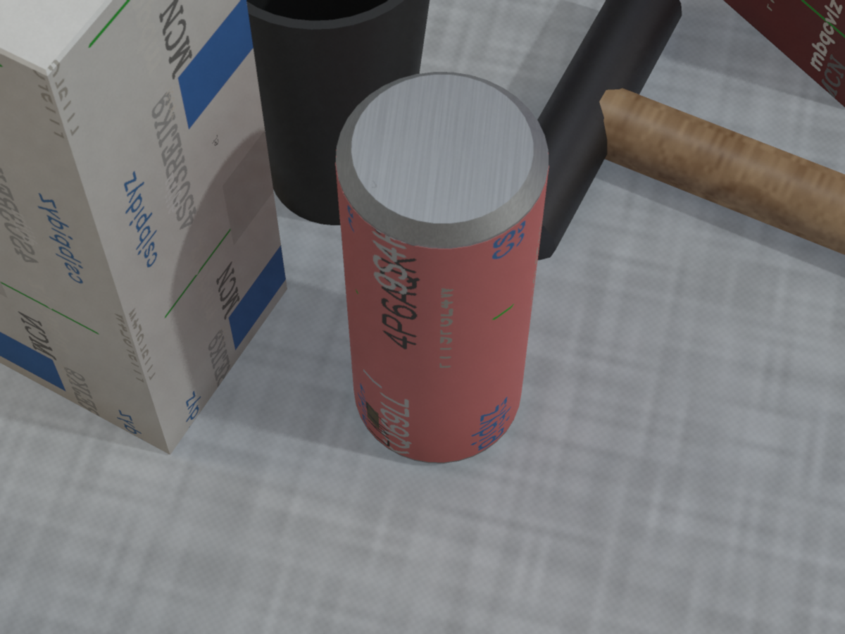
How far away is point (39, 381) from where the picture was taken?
1.676 ft

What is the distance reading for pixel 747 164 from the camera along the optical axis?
1.726 feet

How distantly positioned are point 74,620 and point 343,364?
4.55 inches

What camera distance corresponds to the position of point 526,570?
0.48m

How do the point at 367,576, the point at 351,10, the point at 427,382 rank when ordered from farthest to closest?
the point at 351,10
the point at 367,576
the point at 427,382

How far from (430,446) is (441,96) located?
4.93 inches

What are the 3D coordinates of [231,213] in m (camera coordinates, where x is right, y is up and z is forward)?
(-0.055, 0.030, 0.458)

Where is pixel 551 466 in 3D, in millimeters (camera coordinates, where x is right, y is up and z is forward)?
(40, -47, 500)

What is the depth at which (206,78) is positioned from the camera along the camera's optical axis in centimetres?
40.5

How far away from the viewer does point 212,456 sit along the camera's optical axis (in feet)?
1.65

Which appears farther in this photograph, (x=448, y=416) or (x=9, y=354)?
(x=9, y=354)

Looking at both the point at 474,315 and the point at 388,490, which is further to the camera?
the point at 388,490

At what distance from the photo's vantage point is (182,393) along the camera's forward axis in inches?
19.17

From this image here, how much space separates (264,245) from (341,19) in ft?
0.28

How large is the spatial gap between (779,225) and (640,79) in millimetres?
70

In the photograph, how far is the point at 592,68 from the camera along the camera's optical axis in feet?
1.78

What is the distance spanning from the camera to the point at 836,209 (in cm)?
51.9

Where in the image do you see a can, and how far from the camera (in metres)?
(440, 259), 0.391 metres
